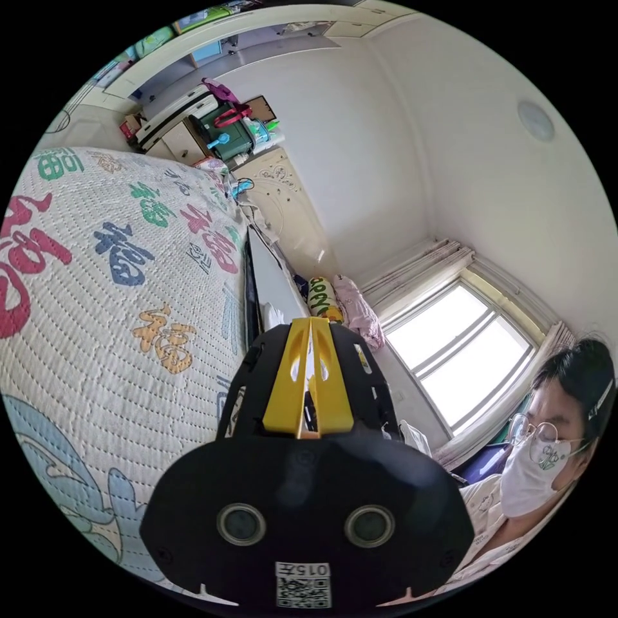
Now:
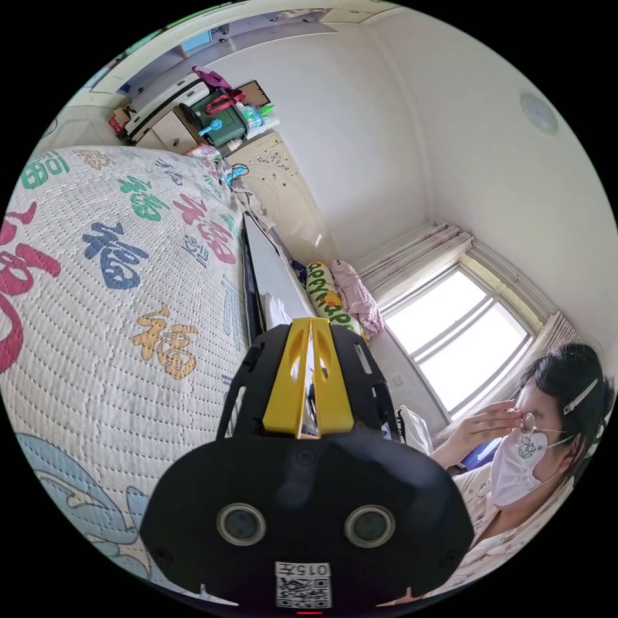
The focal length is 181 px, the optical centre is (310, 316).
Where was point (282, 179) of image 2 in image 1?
[286, 195]
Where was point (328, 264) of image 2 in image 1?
[330, 279]
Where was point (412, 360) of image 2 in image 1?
[414, 376]
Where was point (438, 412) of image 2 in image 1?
[440, 428]
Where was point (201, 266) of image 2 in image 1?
[203, 273]
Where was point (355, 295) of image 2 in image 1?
[356, 309]
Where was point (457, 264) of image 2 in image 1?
[458, 278]
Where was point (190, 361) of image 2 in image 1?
[187, 358]
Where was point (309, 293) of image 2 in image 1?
[310, 307]
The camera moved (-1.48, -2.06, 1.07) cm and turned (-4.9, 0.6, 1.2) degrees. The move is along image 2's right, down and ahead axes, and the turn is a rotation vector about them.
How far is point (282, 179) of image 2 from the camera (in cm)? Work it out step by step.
Same point in image 1: (286, 195)
Lens distortion: too large to triangulate
Depth: about 249.4 cm
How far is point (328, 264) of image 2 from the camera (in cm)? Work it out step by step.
Same point in image 1: (330, 279)
Lens distortion: small
With the camera's turn undone = (330, 279) rotated by (4.9, -0.6, -1.2) degrees = (328, 262)
Parallax in y = 262 - 264 = -2 px, too small to triangulate
Depth: about 366.2 cm
